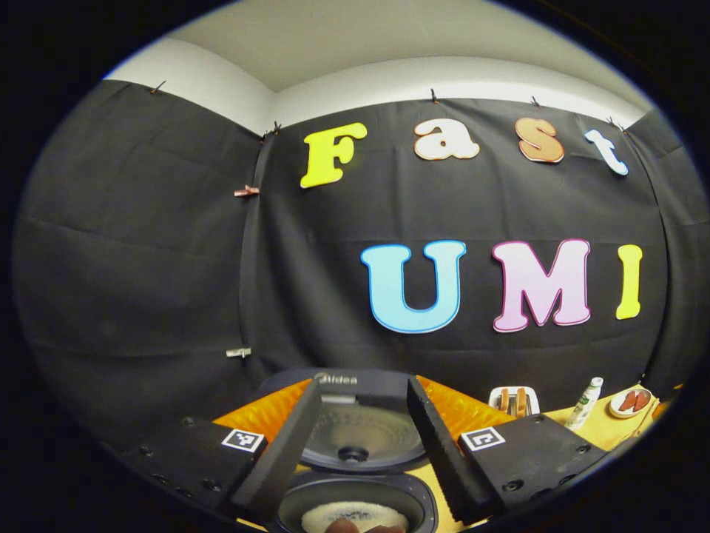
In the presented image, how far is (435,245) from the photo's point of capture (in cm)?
67.8

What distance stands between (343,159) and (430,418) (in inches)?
37.34

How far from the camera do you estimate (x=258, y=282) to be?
0.900 m

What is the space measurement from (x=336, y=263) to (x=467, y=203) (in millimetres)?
488

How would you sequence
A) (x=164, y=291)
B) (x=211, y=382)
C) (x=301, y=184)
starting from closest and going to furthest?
(x=164, y=291) < (x=211, y=382) < (x=301, y=184)

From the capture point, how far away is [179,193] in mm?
636

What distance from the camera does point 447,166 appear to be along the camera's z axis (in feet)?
2.326

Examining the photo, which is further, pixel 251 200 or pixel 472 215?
pixel 251 200

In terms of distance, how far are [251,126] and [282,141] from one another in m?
0.271

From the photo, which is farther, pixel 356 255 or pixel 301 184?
pixel 301 184

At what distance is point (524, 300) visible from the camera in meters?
0.576

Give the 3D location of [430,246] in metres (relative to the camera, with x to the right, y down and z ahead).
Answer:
(0.227, -0.070, 0.681)

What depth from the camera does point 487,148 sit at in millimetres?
666

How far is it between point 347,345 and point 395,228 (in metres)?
0.451

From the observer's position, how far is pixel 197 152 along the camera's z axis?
67.9 centimetres

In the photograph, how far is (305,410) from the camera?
9.5cm

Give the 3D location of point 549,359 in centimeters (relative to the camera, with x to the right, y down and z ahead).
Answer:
(61.7, 33.6, 50.5)

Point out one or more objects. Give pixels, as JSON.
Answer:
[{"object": "cooker", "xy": [356, 511]}]
